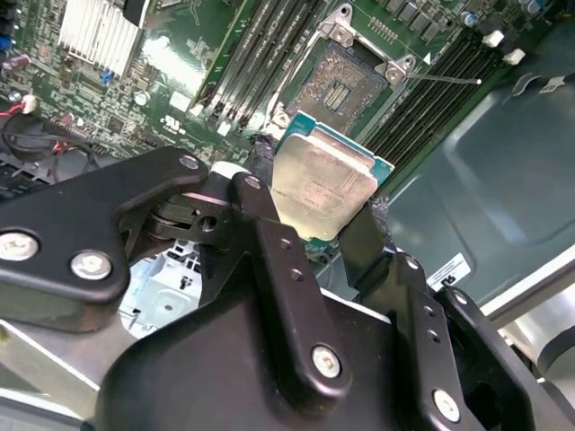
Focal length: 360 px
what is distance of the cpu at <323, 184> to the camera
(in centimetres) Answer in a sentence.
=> The cpu at <323, 184> sits 14.3 cm from the camera.
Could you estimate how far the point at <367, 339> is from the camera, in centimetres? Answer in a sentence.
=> The estimated depth of the point at <367, 339> from the camera is 8.2 cm.
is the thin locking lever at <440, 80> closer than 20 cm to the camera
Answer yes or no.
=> no
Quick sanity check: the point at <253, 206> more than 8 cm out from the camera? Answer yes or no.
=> yes
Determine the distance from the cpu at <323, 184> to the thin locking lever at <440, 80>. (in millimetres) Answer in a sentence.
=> The thin locking lever at <440, 80> lies at a distance from the cpu at <323, 184> of about 165 mm.
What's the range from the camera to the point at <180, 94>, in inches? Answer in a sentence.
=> Seen from the camera, the point at <180, 94> lies at a depth of 10.4 in.
